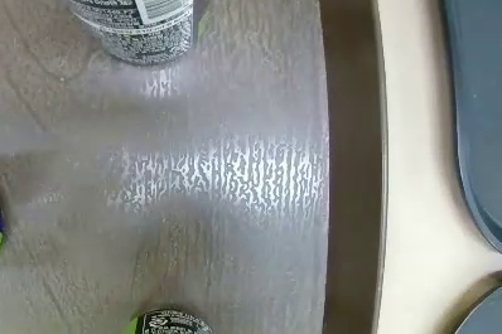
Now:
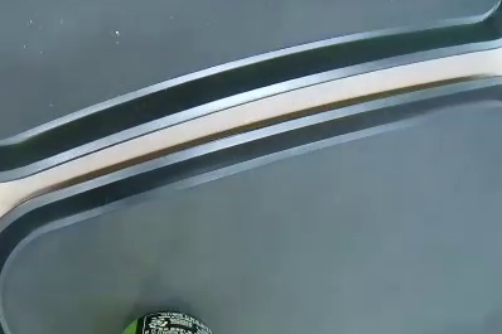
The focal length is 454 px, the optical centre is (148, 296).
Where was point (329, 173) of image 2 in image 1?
out of view
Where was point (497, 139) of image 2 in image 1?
out of view
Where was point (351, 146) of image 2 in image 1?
out of view
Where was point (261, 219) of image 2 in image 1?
out of view
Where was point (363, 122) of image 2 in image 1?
out of view
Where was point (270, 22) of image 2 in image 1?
out of view
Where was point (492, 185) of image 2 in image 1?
out of view
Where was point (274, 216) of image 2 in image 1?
out of view
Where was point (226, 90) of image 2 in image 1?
out of view
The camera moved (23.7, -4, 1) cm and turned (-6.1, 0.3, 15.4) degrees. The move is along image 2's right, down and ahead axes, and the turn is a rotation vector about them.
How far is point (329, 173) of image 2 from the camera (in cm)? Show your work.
Match in image 1: out of view, so can't triangulate
Depth ≈ 19.0 cm
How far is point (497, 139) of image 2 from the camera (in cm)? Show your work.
Match in image 1: out of view, so can't triangulate
Depth ≈ 18.2 cm
